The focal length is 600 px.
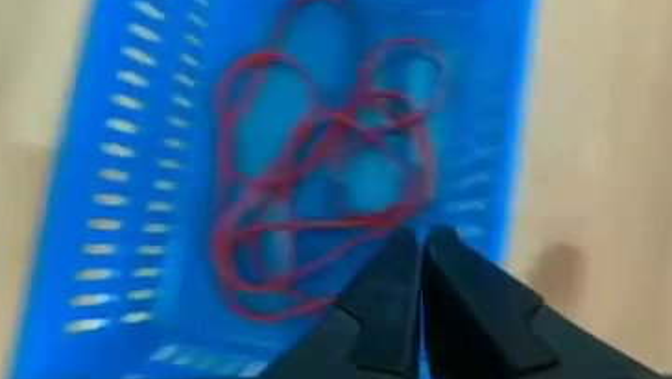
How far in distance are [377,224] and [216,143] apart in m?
0.062

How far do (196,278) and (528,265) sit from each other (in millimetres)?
109

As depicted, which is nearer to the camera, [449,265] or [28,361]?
[449,265]

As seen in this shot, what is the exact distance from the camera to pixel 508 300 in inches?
2.94

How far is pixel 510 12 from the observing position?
149mm

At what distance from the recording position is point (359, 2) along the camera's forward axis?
8.06 inches

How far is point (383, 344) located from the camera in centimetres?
6.4

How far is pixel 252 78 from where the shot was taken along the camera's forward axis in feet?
0.684

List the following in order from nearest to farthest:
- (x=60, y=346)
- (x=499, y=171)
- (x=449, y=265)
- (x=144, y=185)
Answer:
1. (x=449, y=265)
2. (x=499, y=171)
3. (x=60, y=346)
4. (x=144, y=185)

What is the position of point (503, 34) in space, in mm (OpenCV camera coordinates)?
(44, -41, 153)

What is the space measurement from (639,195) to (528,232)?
0.038m

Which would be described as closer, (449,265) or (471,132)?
(449,265)

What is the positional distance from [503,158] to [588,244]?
0.234 ft

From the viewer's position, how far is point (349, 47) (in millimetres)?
205

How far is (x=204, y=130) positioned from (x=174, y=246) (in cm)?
4.0

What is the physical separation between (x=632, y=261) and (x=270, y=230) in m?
0.117

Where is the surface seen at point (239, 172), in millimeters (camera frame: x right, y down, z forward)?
(-33, -6, 206)

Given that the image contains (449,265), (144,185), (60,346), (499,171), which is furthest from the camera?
(144,185)

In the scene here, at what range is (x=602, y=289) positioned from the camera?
0.190 m

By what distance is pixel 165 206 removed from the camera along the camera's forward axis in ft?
0.657

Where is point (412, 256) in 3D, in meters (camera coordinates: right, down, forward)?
(0.012, 0.010, 0.090)

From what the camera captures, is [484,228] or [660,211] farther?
[660,211]

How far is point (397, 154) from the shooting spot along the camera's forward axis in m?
0.199
